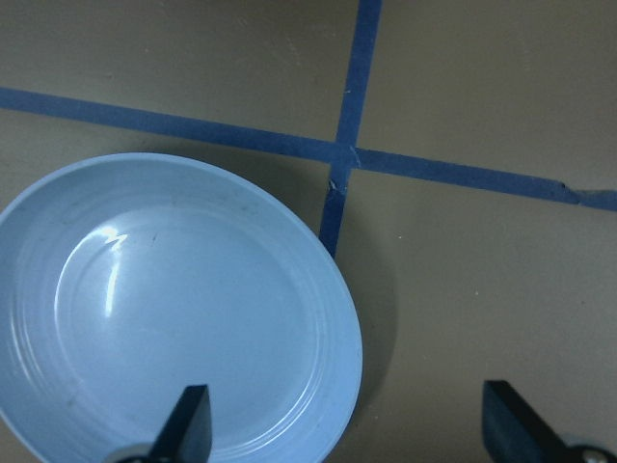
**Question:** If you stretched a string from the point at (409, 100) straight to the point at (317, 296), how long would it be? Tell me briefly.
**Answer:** About 10.3 cm, straight-line.

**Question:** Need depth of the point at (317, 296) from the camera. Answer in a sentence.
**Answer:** The camera is 22.2 cm from the point at (317, 296).

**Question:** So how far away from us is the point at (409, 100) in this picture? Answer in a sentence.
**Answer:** Its depth is about 20.4 cm.

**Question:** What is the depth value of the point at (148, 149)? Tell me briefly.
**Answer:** About 21.9 cm from the camera.

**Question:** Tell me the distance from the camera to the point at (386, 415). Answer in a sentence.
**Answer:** The depth is 25.0 cm.

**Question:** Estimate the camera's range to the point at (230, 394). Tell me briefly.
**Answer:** Roughly 24.9 cm.

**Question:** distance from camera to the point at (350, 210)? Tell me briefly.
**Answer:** Roughly 22.0 cm.

